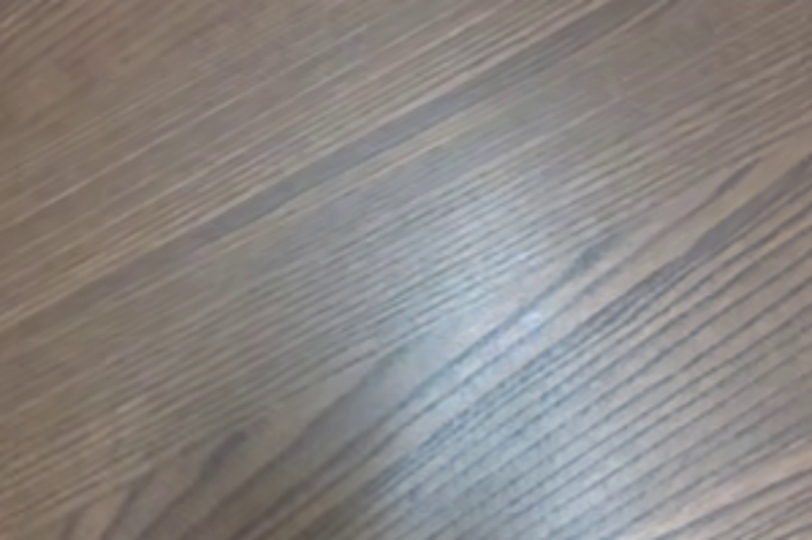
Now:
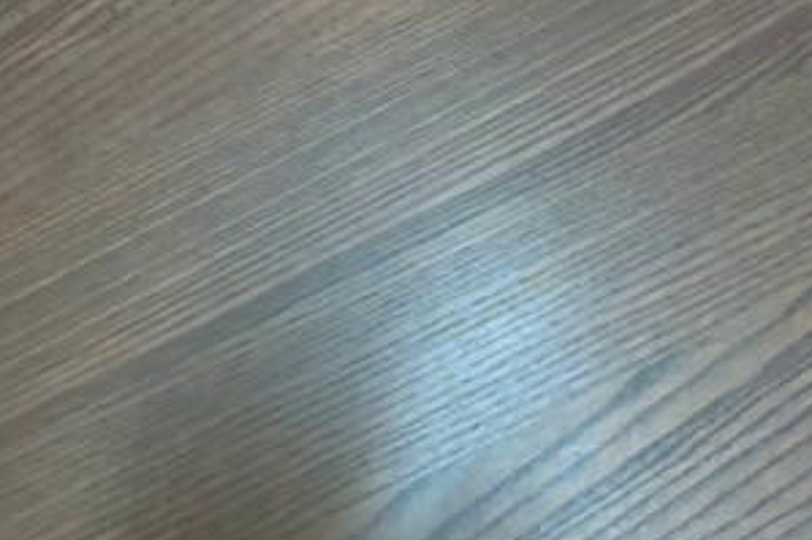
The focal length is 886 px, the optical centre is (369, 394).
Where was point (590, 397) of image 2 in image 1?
[546, 272]
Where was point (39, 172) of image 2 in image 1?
[65, 95]
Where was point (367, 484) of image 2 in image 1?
[355, 351]
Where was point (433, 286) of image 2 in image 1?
[407, 181]
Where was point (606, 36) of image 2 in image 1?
out of view
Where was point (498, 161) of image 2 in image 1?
[462, 72]
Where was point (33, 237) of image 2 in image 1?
[62, 151]
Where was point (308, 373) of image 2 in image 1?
[301, 258]
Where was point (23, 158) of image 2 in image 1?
[51, 83]
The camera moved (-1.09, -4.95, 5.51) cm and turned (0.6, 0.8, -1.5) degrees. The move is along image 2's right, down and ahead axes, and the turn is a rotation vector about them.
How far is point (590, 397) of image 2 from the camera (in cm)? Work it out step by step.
Same point in image 1: (546, 272)
Lens distortion: small
Without the rotation = (546, 272) rotated by (-0.6, -0.8, 1.5) degrees = (536, 286)
Parallax in y = 286 - 397 = -111 px
Pixels from centre = 286 - 394 = -108 px
Depth = (focal length * move down - pixels from centre * move ahead) / parallax = (886 * (-4.95) - (-108) * 5.51) / (-111) = (-4385.7 - (-595.08)) / (-111) = -3790.62 / (-111) = 34.1 cm
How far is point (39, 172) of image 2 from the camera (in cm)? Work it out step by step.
Same point in image 1: (65, 95)
Lens distortion: small
Without the rotation = (65, 95) rotated by (-0.6, -0.8, 1.5) degrees = (60, 96)
Parallax in y = 96 - 172 = -76 px
Pixels from centre = 96 - 394 = -298 px
Depth = (focal length * move down - pixels from centre * move ahead) / parallax = (886 * (-4.95) - (-298) * 5.51) / (-76) = (-4385.7 - (-1641.98)) / (-76) = -2743.72 / (-76) = 36.1 cm
